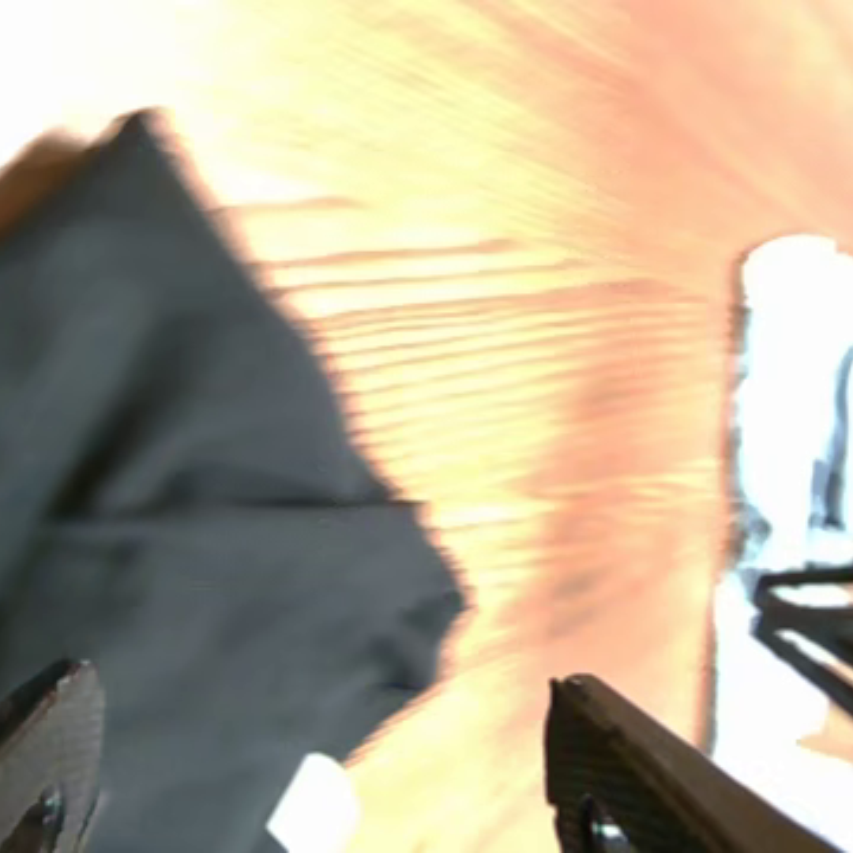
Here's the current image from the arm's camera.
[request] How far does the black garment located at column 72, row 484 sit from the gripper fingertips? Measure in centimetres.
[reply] 13.3
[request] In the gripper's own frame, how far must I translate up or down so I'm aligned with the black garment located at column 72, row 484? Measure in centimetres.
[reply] down by 3.3
